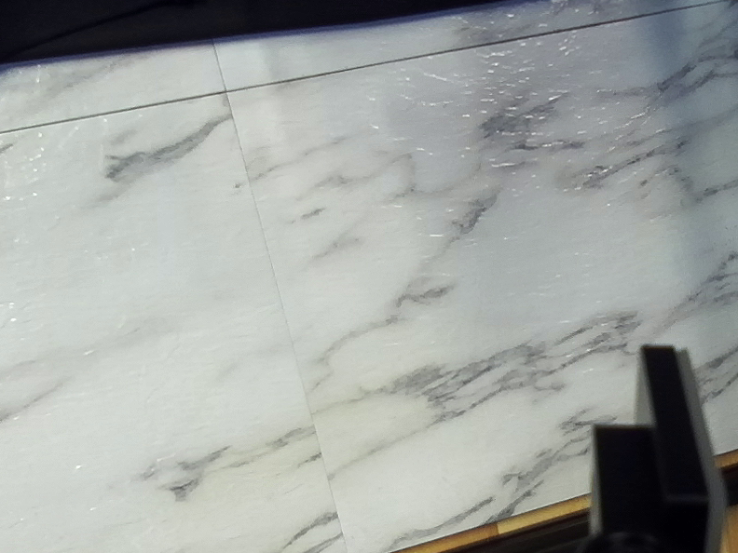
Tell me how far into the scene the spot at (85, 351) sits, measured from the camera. Approx. 55.5 centimeters.
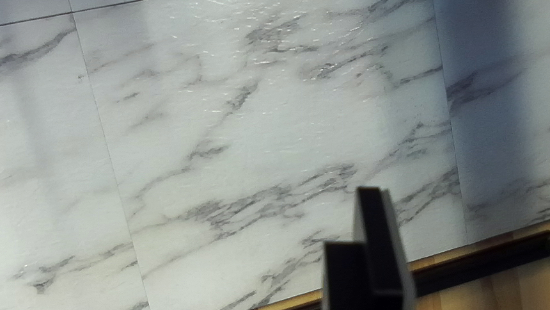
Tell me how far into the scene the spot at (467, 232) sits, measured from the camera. Approx. 64.2 centimeters.
